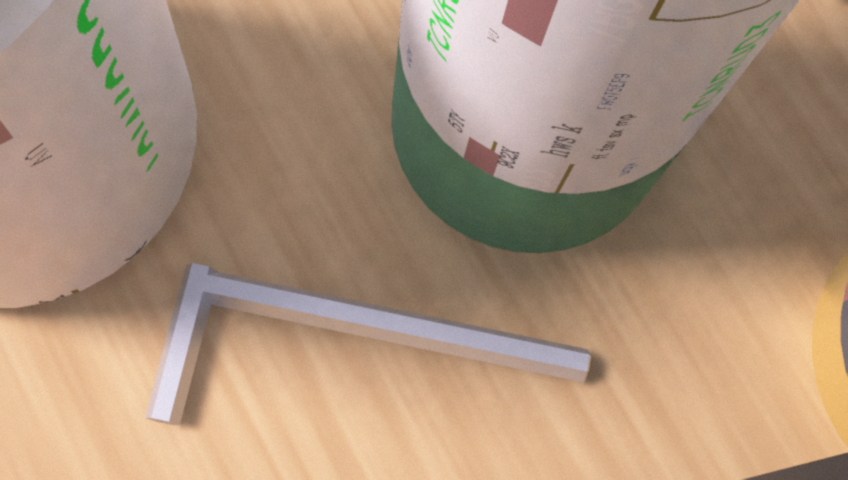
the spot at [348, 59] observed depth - 25.7 cm
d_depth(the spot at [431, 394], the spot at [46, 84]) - 7.9 cm
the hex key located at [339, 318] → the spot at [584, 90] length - 8.7 cm
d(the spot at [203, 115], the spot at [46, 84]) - 9.3 cm
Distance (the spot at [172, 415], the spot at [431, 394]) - 5.1 cm
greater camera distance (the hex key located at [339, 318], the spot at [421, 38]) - the hex key located at [339, 318]
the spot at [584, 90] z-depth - 16.7 cm
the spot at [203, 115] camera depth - 25.1 cm
